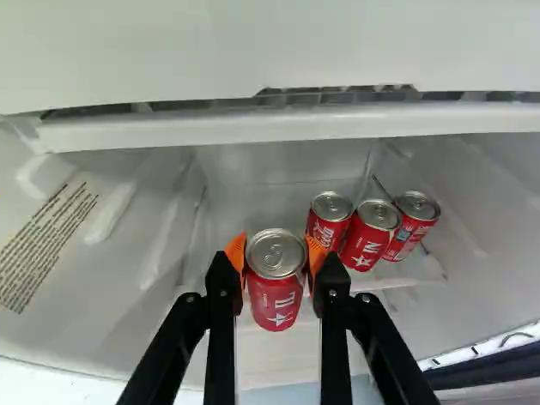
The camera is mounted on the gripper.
**Which is nearer to us in this shot, point (262, 348) or the red can at pixel (276, 292)?**
The red can at pixel (276, 292)

**depth from camera for point (350, 59)
Measure in centimeters.**
9.5 cm

**What's the camera depth reading for the outer can at pixel (412, 226)? Measure in centimeters.**
25.1 cm

